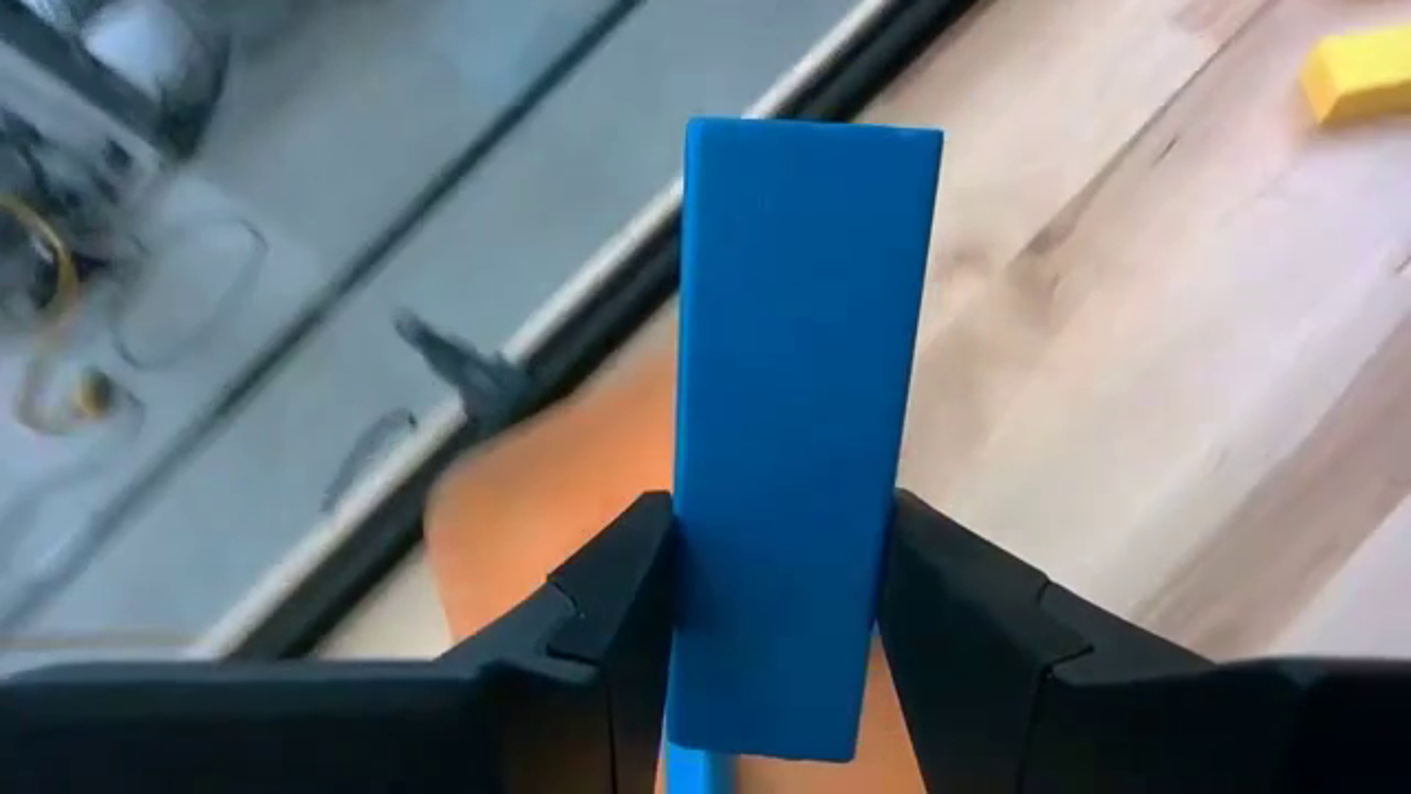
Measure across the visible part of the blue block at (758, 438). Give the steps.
True span ≈ 2.8 cm
Opposite edges: (678, 434), (898, 446)
Apparent span = √((898 − 678)² + (446 − 434)²) = 220 px
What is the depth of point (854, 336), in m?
0.09
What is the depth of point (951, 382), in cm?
25.1
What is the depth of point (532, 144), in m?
1.68
